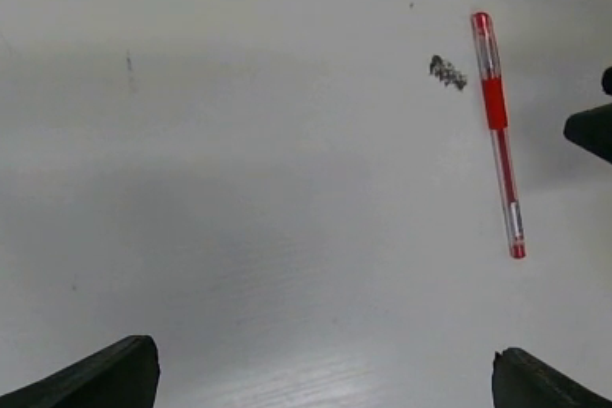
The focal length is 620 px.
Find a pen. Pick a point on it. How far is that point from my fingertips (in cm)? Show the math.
Where the fingertips would meet: at (321, 355), depth ≈ 14.9 cm
Pen: at (489, 59), depth ≈ 35.4 cm
Ahead = object depth - fingertip depth = 35.4 - 14.9 = 20.5 cm
Right of the fingertips ≈ 8.8 cm
Down from the fingertips ≈ -14.6 cm
Total distance = sqrt(ahead^2 + right^2 + down^2) = sqrt(20.5^2 + 8.8^2 + (-14.6)^2) = 26.7 cm
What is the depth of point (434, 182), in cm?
35.5
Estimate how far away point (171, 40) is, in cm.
26.6
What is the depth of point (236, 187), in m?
0.294
